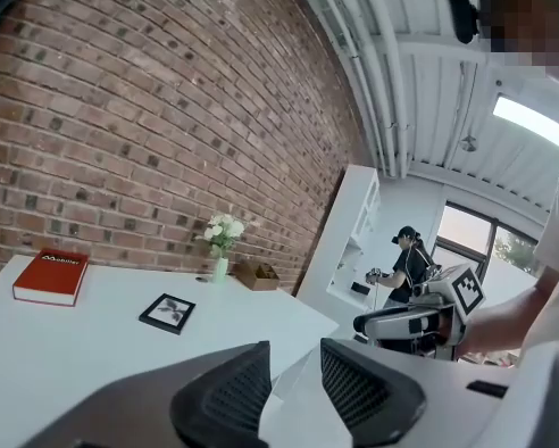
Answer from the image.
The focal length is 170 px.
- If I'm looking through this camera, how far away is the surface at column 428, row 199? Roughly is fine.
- 208 centimetres
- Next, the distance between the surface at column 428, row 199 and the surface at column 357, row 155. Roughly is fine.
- 144 centimetres
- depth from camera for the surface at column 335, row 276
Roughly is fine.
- 194 centimetres
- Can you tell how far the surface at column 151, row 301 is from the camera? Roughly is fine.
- 42 centimetres
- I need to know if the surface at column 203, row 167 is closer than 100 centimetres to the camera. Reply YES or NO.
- YES
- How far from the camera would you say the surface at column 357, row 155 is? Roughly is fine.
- 183 centimetres
